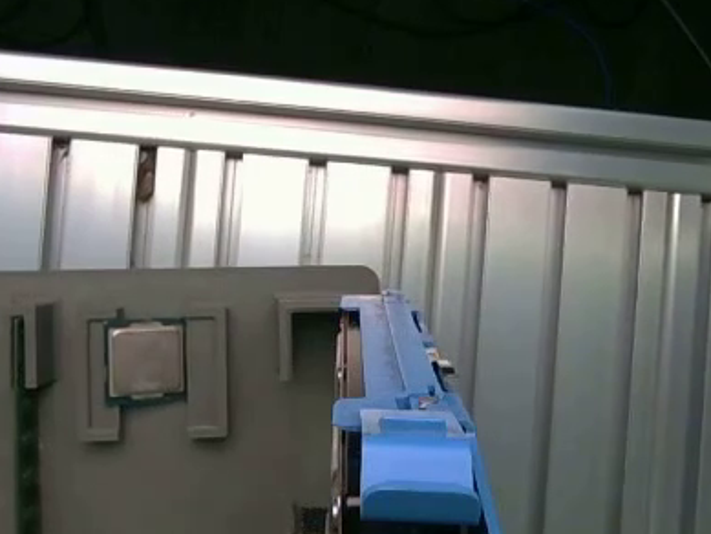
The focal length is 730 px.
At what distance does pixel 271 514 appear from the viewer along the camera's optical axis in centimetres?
33.4

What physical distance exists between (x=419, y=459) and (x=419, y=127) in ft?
0.857

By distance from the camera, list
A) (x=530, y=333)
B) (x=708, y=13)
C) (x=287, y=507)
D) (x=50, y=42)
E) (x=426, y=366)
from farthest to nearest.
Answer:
(x=708, y=13)
(x=50, y=42)
(x=530, y=333)
(x=287, y=507)
(x=426, y=366)

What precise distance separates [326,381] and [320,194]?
0.291 ft

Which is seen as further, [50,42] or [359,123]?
[50,42]

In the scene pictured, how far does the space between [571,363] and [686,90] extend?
1063 mm

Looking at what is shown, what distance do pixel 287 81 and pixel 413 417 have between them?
0.255 m

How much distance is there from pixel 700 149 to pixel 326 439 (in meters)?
0.237

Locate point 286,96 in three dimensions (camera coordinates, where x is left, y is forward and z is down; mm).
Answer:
(33, 344, -81)

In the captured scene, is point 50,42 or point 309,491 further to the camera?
point 50,42

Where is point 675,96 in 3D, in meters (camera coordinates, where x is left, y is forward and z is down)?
(-0.556, 1.242, -0.297)

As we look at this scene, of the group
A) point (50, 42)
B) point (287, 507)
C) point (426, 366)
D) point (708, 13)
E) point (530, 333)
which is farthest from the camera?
point (708, 13)

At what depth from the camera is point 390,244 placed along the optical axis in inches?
13.81

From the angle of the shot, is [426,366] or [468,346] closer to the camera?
[426,366]

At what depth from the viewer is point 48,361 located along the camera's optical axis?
0.316 meters

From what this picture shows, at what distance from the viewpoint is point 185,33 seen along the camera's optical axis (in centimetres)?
116.0

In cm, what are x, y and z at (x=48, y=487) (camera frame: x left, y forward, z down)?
(13.8, 32.5, 9.9)

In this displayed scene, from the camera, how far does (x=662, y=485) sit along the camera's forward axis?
36.1 centimetres

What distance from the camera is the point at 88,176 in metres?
0.337

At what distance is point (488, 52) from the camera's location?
47.67 inches

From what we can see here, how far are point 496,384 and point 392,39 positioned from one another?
37.24 inches

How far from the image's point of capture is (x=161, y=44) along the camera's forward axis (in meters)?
1.156

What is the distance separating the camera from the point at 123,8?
3.776 ft
